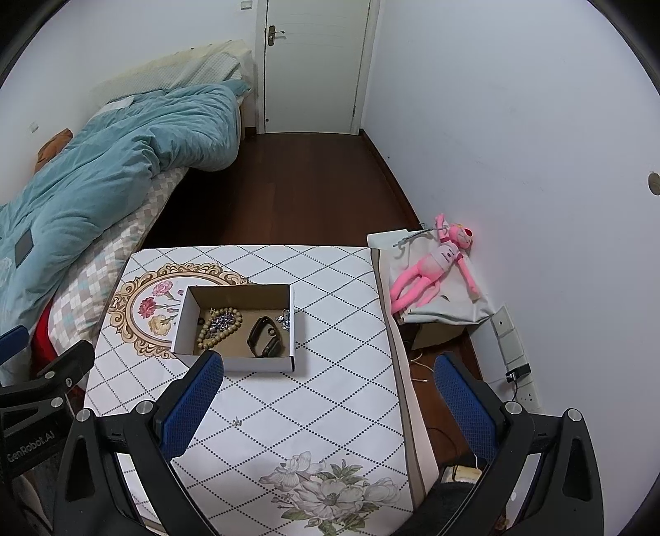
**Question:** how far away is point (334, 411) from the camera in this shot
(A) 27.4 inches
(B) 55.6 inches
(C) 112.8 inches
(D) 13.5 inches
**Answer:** D

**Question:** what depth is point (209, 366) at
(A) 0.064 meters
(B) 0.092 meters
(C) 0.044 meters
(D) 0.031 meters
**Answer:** B

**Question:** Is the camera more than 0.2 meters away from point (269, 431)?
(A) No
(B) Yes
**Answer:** B

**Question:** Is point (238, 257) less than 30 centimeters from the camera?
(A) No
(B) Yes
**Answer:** A

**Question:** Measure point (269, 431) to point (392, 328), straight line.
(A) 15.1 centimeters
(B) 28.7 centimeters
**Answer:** B

